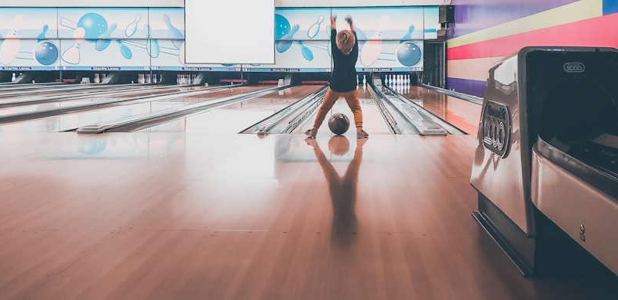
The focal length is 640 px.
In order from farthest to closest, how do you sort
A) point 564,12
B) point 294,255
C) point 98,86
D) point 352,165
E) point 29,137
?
point 98,86
point 564,12
point 29,137
point 352,165
point 294,255

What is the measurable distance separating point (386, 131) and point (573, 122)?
342 centimetres

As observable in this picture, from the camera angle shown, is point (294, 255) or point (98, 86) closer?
point (294, 255)

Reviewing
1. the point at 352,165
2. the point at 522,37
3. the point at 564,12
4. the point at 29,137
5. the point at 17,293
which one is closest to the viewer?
the point at 17,293

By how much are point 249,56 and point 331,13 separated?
6.97ft

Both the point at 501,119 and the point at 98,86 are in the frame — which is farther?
the point at 98,86

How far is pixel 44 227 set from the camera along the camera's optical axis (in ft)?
6.32

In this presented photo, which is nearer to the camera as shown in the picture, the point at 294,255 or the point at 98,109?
the point at 294,255

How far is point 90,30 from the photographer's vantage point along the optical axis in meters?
14.6

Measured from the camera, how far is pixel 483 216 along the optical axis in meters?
2.07

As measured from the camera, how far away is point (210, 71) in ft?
50.0

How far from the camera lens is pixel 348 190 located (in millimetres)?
2601

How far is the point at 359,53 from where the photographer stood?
47.4 ft

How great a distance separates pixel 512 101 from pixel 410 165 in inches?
62.5

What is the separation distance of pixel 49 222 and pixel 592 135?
5.34 feet

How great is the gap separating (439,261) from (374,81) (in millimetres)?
13383

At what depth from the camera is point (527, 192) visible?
159 centimetres

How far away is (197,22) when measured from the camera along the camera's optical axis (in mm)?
13981

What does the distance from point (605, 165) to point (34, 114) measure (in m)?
5.97

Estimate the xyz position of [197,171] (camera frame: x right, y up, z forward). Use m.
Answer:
(-0.54, -0.10, 3.04)

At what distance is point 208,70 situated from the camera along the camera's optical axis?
583 inches

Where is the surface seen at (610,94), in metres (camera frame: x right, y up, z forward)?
(0.81, 0.15, 1.75)

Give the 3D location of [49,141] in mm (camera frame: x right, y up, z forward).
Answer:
(-1727, 60, 4183)
